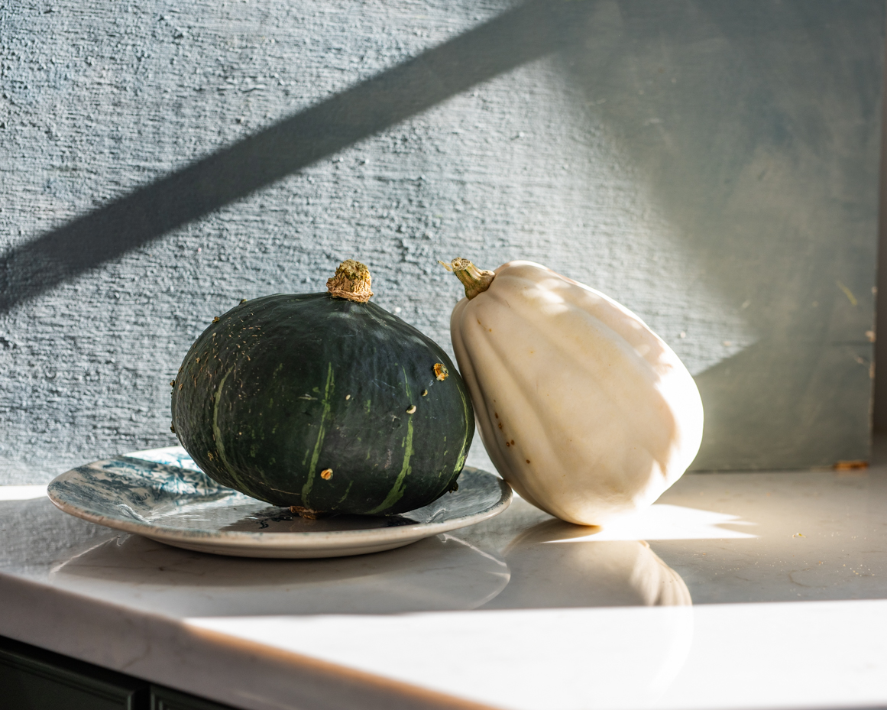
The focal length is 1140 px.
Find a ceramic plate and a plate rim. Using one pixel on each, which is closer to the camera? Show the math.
Ceramic plate: pixel (250, 521), depth ≈ 69.7 cm
Plate rim: pixel (276, 539), depth ≈ 59.6 cm
Compare the depths: 59.6 < 69.7
Answer: plate rim
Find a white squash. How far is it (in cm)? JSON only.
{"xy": [572, 392], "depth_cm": 68.5}
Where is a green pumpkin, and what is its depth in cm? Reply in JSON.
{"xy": [324, 403], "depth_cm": 63.4}
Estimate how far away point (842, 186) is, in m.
0.959
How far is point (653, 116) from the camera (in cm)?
91.9
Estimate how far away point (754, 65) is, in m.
0.935
